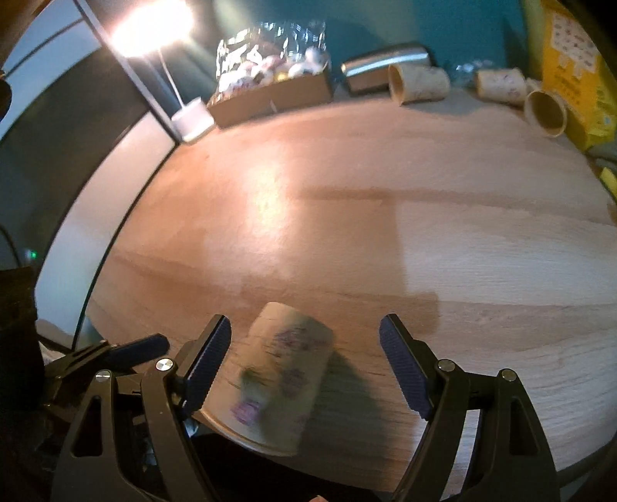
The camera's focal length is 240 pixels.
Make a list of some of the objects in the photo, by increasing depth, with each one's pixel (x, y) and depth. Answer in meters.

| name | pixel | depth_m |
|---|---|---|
| silver metal cylinder | [368, 72] | 0.292 |
| cardboard box | [306, 90] | 0.337 |

